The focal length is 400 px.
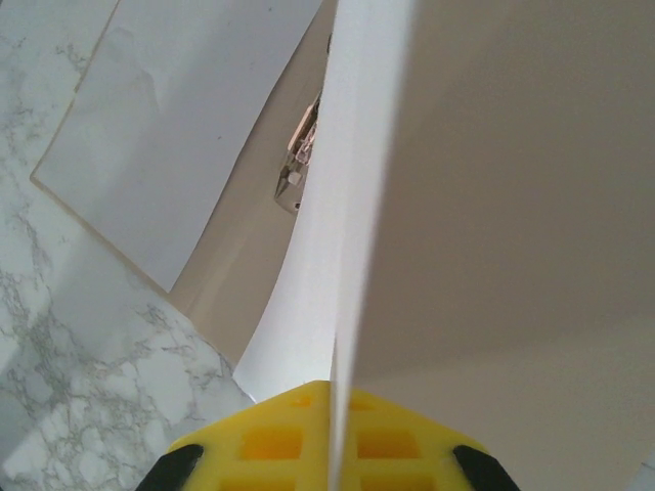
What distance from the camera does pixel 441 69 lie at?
0.722ft

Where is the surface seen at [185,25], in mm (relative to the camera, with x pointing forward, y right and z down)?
(328, -116, -184)

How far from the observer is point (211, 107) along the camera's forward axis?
0.30m

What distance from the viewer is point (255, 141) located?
0.28m

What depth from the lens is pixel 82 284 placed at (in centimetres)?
34.1

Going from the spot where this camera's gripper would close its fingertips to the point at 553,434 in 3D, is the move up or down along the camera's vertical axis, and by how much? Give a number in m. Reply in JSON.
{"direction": "down", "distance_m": 0.049}

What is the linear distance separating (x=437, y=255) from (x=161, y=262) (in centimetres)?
21.0

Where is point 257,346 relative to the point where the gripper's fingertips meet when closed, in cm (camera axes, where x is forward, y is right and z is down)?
(16.4, -4.5, 2.6)

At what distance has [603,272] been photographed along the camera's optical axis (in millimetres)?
182

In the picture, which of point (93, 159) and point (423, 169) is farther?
point (93, 159)

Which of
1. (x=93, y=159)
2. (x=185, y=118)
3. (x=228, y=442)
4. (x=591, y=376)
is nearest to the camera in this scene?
(x=228, y=442)

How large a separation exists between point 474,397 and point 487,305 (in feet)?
0.14

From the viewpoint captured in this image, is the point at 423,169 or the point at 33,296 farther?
the point at 33,296

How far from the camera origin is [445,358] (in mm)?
190

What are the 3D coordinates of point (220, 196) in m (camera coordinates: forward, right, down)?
(0.288, -0.076, -0.037)

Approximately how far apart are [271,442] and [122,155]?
0.33 metres

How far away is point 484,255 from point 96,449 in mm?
319

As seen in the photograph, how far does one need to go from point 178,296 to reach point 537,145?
0.25m

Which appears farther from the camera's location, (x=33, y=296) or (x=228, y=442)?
(x=33, y=296)

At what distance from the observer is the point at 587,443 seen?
7.04 inches

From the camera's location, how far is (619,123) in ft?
0.62

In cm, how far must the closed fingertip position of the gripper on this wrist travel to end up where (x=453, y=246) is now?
12.4

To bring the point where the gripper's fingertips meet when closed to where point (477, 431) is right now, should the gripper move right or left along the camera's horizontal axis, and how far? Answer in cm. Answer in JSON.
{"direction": "right", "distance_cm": 7.0}

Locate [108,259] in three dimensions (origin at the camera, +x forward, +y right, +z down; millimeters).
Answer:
(331, -180, 9)

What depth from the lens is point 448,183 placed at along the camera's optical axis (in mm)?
202

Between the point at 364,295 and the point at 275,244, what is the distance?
0.09 metres

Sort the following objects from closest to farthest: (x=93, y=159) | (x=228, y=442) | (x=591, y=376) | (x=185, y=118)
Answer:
(x=228, y=442)
(x=591, y=376)
(x=185, y=118)
(x=93, y=159)
